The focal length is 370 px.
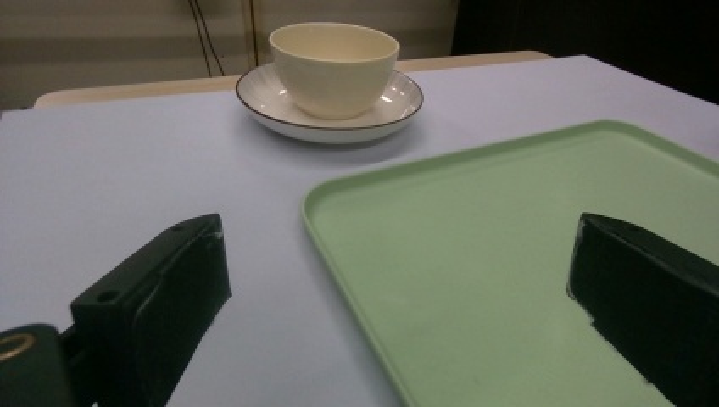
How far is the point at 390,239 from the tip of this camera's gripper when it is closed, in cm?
13.4

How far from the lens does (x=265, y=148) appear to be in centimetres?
32.2

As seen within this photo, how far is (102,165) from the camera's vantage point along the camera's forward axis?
28.5cm

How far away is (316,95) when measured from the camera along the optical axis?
1.066 ft

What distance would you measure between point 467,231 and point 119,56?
1374 mm

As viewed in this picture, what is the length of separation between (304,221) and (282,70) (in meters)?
0.160

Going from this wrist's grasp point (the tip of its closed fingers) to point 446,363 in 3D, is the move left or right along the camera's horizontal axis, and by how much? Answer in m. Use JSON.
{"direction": "right", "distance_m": 0.034}

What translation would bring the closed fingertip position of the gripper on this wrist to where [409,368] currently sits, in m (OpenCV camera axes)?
(0.015, 0.074, 0.067)

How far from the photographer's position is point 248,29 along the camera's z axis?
1.318 m

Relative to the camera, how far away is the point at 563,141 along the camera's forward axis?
37.2cm

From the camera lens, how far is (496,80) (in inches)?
19.41

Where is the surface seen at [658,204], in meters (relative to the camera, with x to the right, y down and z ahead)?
(0.252, 0.000, 0.308)

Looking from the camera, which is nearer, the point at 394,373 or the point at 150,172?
the point at 394,373

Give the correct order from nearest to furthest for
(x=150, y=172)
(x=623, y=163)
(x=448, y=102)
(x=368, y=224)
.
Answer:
(x=368, y=224)
(x=150, y=172)
(x=623, y=163)
(x=448, y=102)

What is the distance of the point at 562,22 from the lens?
39.66 inches

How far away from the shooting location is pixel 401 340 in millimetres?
192

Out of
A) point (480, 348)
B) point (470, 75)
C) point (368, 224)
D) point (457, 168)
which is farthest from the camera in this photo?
point (470, 75)

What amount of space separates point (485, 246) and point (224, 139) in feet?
0.777

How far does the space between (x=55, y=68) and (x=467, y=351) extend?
1.484m

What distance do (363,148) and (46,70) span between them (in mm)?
1325

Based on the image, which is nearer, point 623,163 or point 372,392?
point 372,392

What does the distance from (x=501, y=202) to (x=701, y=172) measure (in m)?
0.231

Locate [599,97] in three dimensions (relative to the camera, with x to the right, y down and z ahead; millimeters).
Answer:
(319, -142, 487)

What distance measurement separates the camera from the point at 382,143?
0.346m

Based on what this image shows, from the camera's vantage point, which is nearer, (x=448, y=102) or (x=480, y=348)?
(x=480, y=348)

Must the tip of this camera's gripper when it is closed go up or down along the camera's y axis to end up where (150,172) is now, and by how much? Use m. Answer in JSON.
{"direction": "up", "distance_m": 0.032}

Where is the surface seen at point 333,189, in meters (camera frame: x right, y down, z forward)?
(-0.020, -0.011, 0.272)
